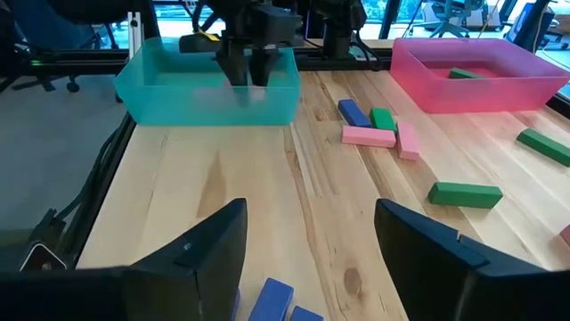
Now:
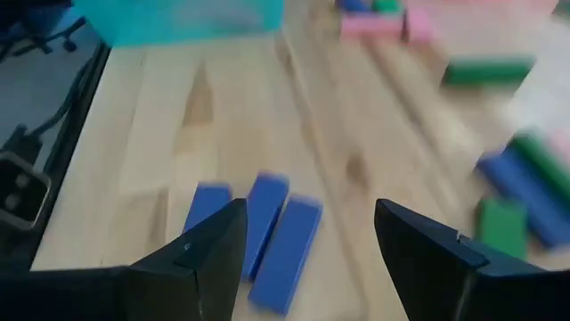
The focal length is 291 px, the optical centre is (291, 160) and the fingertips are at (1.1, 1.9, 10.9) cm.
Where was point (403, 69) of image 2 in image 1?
[394, 179]
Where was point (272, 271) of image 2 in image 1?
out of view
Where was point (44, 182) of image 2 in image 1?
[64, 263]
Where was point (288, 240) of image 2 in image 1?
out of view
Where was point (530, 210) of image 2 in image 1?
out of view
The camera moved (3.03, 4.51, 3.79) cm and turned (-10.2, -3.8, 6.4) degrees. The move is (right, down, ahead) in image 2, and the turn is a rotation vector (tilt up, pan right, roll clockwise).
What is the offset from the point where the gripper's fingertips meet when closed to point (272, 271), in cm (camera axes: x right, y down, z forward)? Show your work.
Same point in image 1: out of view, so can't triangulate
Depth by eye ≈ 17.9 cm
Right of the camera = (x - centre x) * depth / focal length = (272 - 291) * 17.9 / 291 = -1.2 cm
Down from the camera = (y - centre y) * depth / focal length = (271 - 160) * 17.9 / 291 = 6.8 cm
Offset = (right, down, depth) - fingertips = (-1.2, 6.8, 17.9) - (1.1, 1.9, 10.9) = (-2.3, 4.9, 7.0) cm
Would the fingertips close on that exact spot? no
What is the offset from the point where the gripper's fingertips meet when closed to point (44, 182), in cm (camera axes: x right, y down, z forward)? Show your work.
Same point in image 1: (64, 263)
Lens distortion: small
Corrected for the turn = (64, 263) rotated by (10.2, 3.8, -6.4) degrees = (112, 225)
Disparity in x = 112 - 44 = 68 px
Pixels from centre = 112 - 291 = -179 px
Depth = (focal length * move right - pixels from centre * move ahead) / disparity = (291 * 3.03 - (-179) * 3.79) / 68 = (881.73 - (-678.41)) / 68 = 1560.14 / 68 = 22.9 cm
Right of the camera ≈ -19.7 cm
Down from the camera ≈ 1.7 cm
Offset = (right, down, depth) - fingertips = (-19.7, 1.7, 22.9) - (1.1, 1.9, 10.9) = (-20.8, -0.2, 12.0) cm
Would the fingertips close on that exact spot? no
